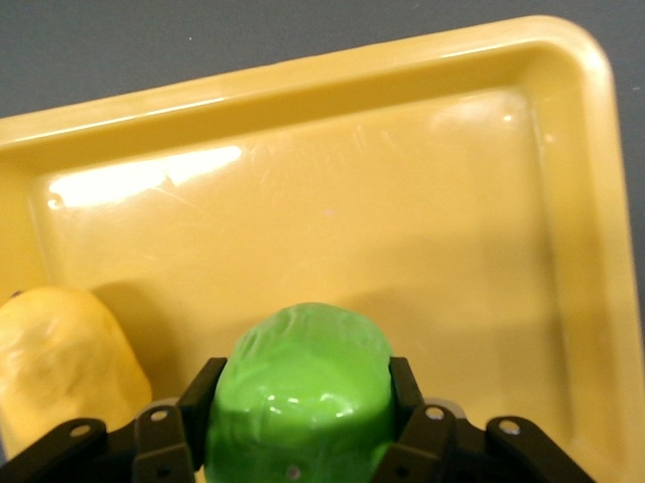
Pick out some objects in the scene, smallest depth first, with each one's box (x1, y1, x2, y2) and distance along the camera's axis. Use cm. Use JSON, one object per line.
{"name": "yellow plastic toy fruit", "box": [0, 287, 151, 458], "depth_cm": 17.4}
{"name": "yellow tray", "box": [0, 17, 645, 482], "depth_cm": 21.5}

